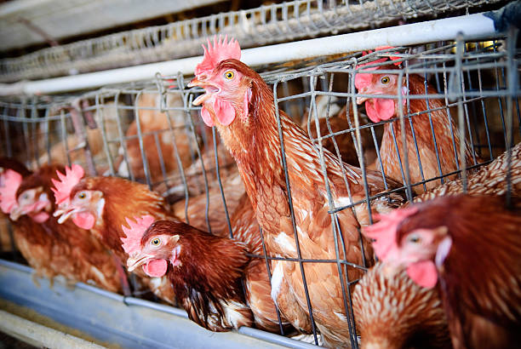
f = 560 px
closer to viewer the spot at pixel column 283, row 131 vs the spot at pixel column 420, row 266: spot at pixel column 420, row 266
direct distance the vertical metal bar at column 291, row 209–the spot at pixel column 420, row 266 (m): 0.21
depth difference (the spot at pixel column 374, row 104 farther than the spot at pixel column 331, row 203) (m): 0.13
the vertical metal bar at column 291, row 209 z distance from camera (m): 0.70
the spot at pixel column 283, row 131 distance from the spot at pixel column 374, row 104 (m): 0.17
